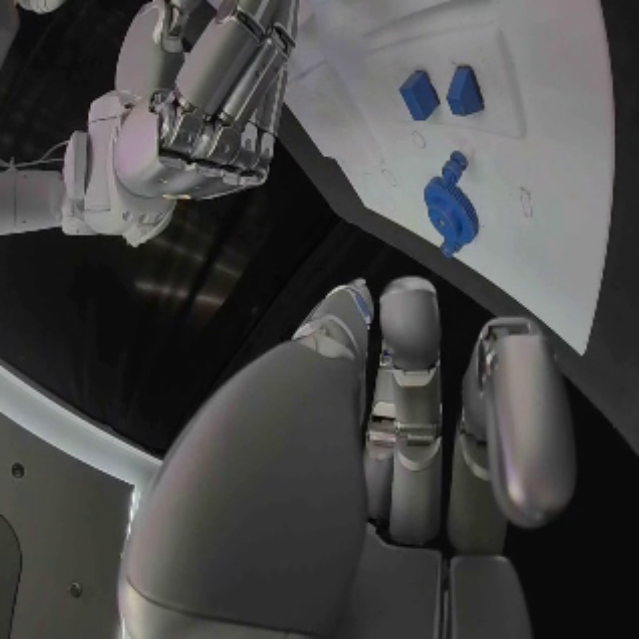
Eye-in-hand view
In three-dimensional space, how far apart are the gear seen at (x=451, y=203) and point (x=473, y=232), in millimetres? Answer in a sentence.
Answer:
The distance is about 29mm.
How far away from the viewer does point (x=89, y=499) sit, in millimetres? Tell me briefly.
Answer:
Somewhere near 820mm.
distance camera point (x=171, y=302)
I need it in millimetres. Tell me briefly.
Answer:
Estimated at 875mm.
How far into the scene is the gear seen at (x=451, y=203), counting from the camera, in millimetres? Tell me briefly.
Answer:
Estimated at 225mm.
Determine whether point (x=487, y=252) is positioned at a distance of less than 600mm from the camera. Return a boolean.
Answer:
true
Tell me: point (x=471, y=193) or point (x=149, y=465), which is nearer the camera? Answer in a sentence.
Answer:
Point (x=471, y=193) is nearer.
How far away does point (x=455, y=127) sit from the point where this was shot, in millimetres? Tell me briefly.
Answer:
Depth: 168mm.
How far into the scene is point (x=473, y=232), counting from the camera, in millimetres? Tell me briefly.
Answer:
226mm from the camera.
